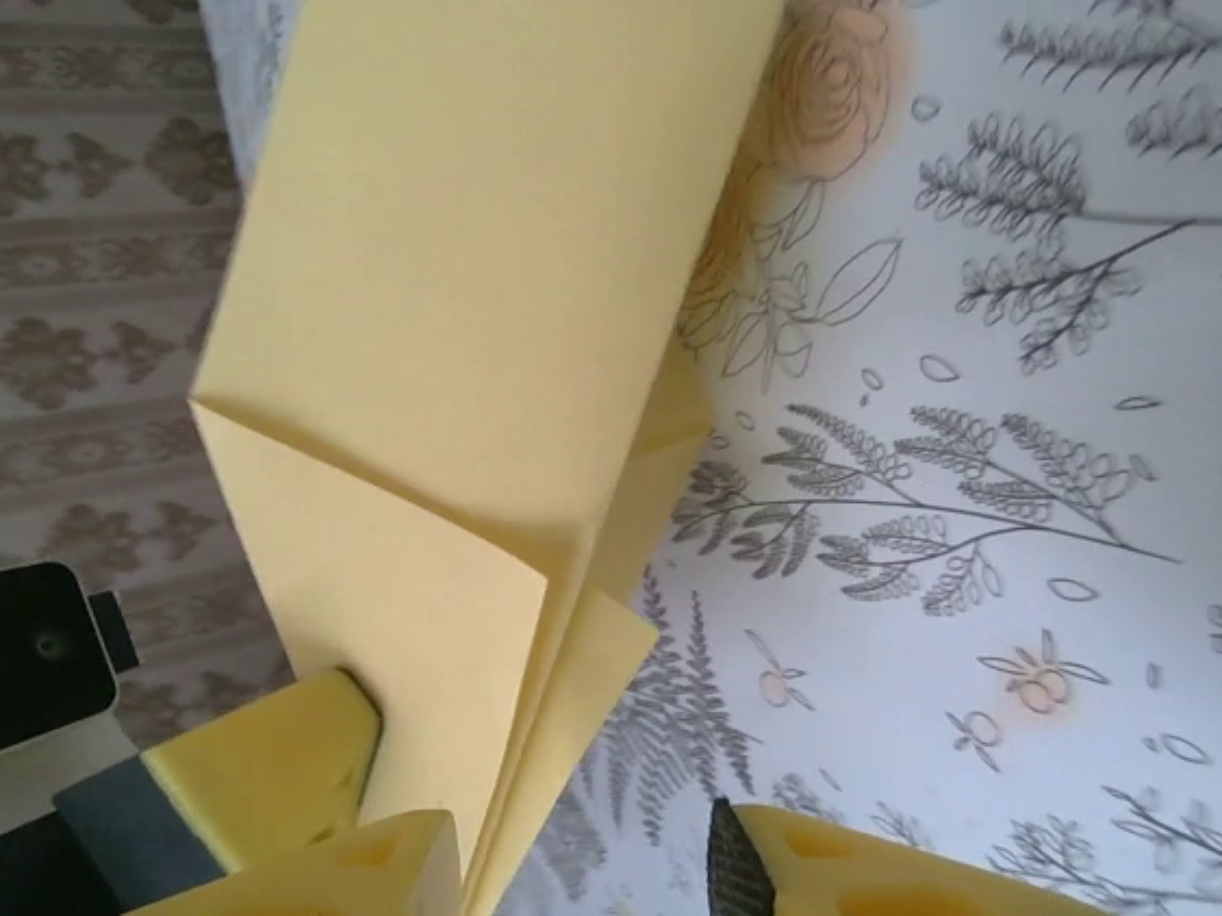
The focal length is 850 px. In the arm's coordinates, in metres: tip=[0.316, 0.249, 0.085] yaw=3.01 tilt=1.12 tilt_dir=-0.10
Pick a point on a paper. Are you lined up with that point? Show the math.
Paper: at (465, 281)
Spot straight below the gripper: (1046, 657)
Error right in the image ≈ -0.073 m
Error up in the image ≈ 0.048 m
Image right, in the arm's axes = (cos(yaw), sin(yaw)) = (cos(3.01), sin(3.01)) = (-0.991, 0.131)
Image up, in the arm's axes = (-sin(yaw), cos(yaw)) = (-0.131, -0.991)
Move = error right · image right + error up · image up = -0.073 · (-0.991, 0.131) + 0.048 · (-0.131, -0.991) = (0.066, -0.057) m
Goal = tip + move = (0.316, 0.249) + (0.066, -0.057) = (0.382, 0.192) m
Distance to move = √(0.066² + (-0.057)²) = 0.087 m
Lined up (within 0.02 m)? 0.087 ≥ 0.02, so no
